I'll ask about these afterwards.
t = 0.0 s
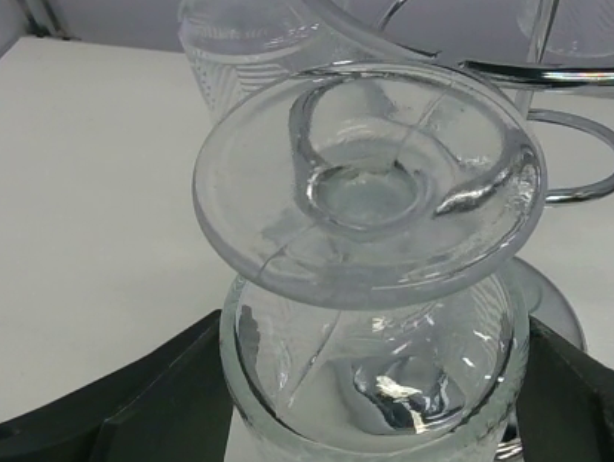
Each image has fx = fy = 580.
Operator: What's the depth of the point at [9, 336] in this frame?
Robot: Approx. 37 centimeters.
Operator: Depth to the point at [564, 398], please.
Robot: Approx. 10 centimeters.
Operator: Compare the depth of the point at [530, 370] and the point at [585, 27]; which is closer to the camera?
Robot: The point at [530, 370].
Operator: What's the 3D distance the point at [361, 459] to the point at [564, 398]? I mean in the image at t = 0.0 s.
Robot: Approx. 4 centimeters.
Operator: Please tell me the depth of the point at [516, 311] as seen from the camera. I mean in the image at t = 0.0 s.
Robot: Approx. 12 centimeters.
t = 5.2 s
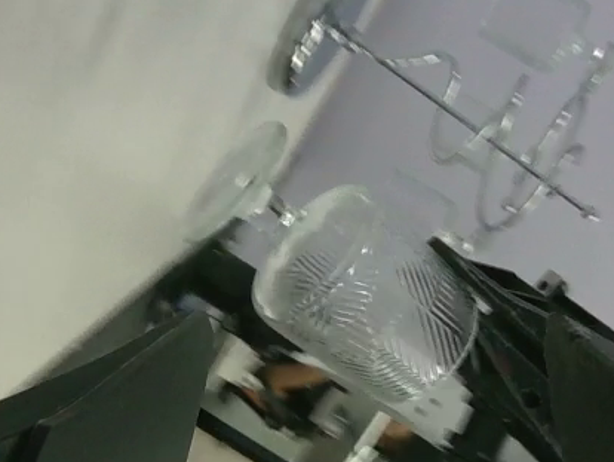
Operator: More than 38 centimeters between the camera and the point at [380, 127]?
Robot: Yes.
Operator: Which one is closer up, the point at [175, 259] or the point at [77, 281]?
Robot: The point at [77, 281].
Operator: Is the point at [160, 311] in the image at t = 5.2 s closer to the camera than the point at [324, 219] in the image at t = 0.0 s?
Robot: No.
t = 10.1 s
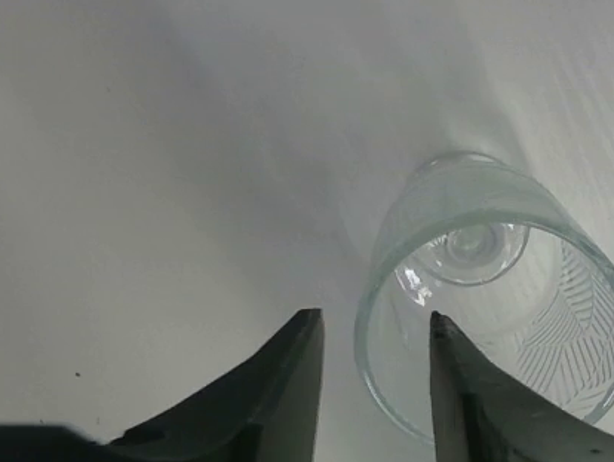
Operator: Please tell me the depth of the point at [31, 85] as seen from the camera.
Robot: Approx. 26 centimeters.
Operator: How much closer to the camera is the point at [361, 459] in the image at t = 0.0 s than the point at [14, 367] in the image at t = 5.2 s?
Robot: 25 centimeters.
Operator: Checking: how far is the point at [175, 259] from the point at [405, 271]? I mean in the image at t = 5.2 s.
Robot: Approx. 40 centimeters.
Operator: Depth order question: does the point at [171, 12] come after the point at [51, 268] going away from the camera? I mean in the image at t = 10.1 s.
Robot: No.
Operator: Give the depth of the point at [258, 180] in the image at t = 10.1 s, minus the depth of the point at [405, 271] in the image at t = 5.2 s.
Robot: 4 centimeters.
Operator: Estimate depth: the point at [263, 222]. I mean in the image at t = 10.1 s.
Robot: Approx. 26 centimeters.
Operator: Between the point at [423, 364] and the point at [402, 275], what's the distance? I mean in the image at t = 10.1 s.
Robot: Approx. 4 centimeters.
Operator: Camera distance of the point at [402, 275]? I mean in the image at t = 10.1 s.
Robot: Approx. 25 centimeters.
